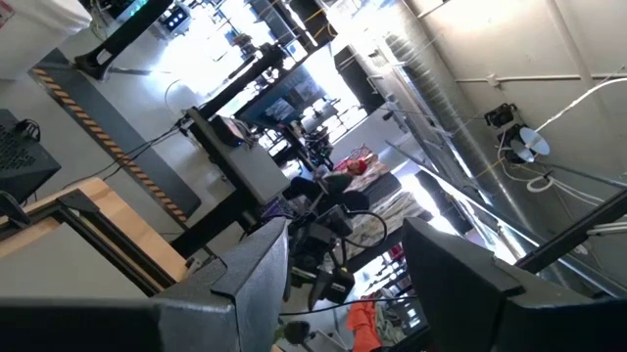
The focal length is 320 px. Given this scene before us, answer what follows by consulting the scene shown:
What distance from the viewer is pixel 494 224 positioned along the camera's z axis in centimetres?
473.7

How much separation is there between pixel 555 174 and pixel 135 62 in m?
4.96

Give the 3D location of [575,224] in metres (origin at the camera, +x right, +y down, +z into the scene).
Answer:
(0.562, 0.098, 0.681)

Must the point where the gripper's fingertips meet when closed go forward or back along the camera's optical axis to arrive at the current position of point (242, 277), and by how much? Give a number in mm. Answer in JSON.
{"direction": "back", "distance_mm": 44}

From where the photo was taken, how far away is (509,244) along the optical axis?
470.8 centimetres

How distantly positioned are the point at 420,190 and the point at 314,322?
9.073ft

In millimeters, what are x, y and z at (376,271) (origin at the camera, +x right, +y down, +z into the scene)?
(804, 1227, 4220)

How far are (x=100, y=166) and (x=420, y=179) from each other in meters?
4.27

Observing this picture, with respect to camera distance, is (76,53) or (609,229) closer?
(609,229)

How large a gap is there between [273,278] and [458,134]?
4714 mm

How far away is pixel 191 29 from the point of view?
460.7 centimetres

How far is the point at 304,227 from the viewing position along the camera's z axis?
63.0 cm

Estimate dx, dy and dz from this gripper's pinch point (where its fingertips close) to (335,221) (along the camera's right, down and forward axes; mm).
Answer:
(27, 62, 502)

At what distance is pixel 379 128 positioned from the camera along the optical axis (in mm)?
5044

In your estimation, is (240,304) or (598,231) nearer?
(240,304)

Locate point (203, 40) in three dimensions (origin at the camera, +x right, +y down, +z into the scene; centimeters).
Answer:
(-163.4, -201.1, 457.1)

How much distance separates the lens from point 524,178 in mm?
4082

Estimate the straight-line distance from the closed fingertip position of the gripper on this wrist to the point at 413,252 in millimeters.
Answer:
24

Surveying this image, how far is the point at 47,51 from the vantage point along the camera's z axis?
6.120ft

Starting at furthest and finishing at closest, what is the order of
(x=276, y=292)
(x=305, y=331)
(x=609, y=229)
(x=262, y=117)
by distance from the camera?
(x=262, y=117), (x=609, y=229), (x=305, y=331), (x=276, y=292)

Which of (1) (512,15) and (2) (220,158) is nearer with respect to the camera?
(2) (220,158)

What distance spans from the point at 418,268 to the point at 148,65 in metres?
4.48

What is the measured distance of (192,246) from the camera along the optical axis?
1.22 meters

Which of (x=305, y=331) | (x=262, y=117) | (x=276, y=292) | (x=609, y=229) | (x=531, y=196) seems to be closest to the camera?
(x=276, y=292)

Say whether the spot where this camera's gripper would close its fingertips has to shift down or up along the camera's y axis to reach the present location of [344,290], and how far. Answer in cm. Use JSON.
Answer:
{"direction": "down", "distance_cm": 18.3}

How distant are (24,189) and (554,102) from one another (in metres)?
3.89

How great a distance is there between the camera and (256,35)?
14.770 ft
